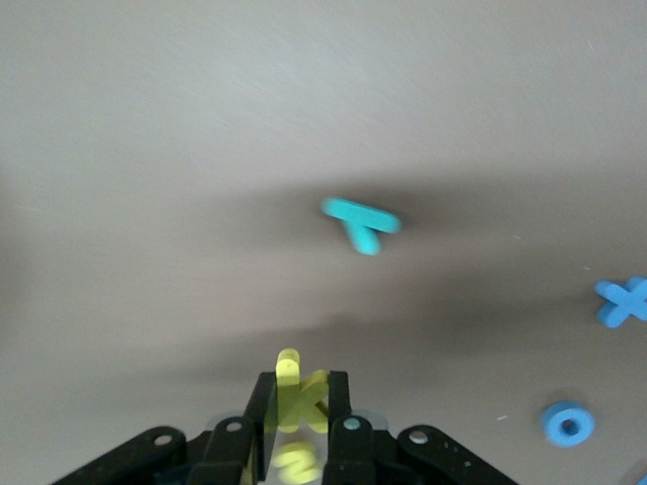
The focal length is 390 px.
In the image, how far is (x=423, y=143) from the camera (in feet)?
0.631

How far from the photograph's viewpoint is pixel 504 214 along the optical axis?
0.199m

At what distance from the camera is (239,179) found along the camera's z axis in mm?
201

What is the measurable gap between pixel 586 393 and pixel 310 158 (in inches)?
8.05

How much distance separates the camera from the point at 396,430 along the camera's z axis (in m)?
0.234

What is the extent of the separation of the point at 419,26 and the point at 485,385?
19.3 centimetres

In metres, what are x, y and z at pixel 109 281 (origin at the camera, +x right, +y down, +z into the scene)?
(-0.122, 0.019, 0.219)

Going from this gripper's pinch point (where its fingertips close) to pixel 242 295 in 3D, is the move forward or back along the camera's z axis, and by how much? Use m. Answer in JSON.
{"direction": "forward", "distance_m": 0.053}

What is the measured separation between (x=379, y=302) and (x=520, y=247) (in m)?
0.079

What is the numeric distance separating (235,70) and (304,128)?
4.3cm

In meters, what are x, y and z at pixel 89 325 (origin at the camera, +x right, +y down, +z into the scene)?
(-0.138, 0.046, 0.226)

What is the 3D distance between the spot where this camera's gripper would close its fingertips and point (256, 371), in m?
0.072

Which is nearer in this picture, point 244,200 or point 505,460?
point 244,200

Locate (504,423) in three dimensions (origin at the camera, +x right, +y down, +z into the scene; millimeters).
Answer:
(105, 105, 229)

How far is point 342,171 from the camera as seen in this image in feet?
0.648

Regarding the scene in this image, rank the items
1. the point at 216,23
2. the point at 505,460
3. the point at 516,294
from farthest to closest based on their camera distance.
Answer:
the point at 505,460 → the point at 516,294 → the point at 216,23

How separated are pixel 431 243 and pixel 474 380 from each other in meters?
0.086

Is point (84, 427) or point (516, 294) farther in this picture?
point (84, 427)

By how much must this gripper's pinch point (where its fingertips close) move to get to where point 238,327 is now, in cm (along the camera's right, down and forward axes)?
(-4.0, -1.6, 5.8)

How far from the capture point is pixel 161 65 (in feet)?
0.619

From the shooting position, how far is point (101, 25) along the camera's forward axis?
18.6cm

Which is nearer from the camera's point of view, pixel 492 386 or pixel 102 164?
pixel 102 164

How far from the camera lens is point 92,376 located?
9.25 inches

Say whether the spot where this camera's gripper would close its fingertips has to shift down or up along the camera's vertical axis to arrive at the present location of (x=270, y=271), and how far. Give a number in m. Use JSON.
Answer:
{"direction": "up", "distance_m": 0.049}

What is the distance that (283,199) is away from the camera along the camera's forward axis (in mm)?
202

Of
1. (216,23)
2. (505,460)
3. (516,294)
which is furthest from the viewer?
(505,460)

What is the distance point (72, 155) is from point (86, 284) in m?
0.071
